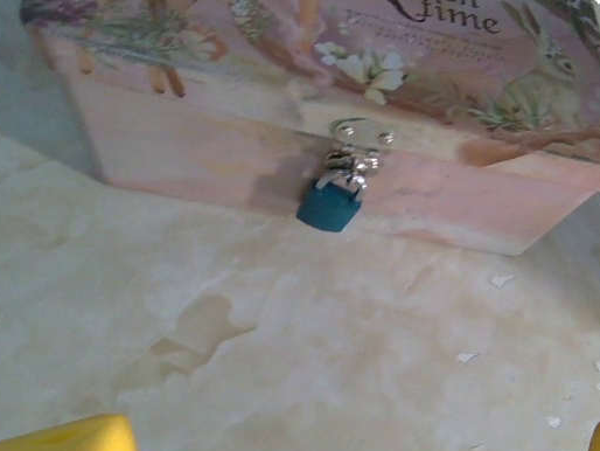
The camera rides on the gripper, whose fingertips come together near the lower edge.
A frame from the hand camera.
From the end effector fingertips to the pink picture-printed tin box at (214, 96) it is 13.0 centimeters.
